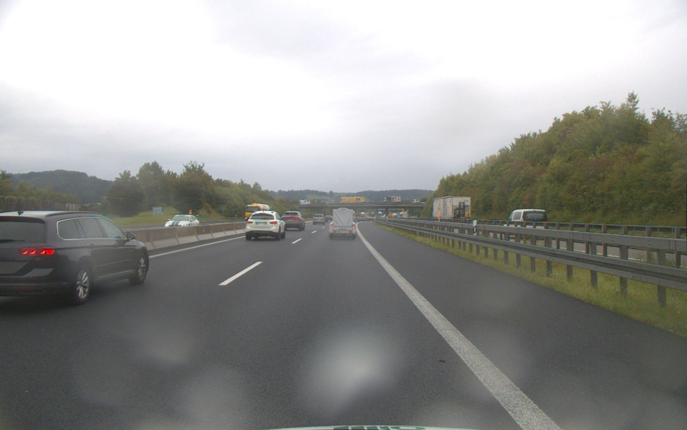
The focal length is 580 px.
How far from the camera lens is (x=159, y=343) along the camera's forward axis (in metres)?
6.70

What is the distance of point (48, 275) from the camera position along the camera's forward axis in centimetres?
831

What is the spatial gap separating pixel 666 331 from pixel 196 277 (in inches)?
391

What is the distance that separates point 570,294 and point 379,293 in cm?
389

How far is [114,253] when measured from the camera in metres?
10.7

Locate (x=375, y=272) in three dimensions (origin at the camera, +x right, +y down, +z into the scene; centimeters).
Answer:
(70, 151, 1502)

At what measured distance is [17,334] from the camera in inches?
281

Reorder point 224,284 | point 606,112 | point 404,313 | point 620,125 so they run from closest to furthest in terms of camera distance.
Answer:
point 404,313, point 224,284, point 620,125, point 606,112

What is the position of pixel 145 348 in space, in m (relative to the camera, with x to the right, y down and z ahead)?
(-2.32, 1.49, 6.58)

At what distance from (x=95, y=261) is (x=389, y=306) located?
16.4 ft

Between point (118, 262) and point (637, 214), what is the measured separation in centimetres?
4193

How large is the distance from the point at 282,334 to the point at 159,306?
2805 millimetres

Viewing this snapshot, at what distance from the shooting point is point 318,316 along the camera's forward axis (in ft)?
28.4

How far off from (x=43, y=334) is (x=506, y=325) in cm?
604

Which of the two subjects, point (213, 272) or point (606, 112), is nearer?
point (213, 272)

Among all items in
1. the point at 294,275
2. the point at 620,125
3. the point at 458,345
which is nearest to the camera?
the point at 458,345

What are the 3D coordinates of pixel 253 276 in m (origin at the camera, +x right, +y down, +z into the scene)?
(-2.31, 1.51, 14.01)

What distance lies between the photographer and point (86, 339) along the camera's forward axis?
6943 mm

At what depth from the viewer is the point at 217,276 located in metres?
13.6

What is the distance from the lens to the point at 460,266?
1769cm

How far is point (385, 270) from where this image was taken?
53.1ft

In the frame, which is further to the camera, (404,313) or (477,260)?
(477,260)

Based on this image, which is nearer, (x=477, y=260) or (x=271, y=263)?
(x=271, y=263)
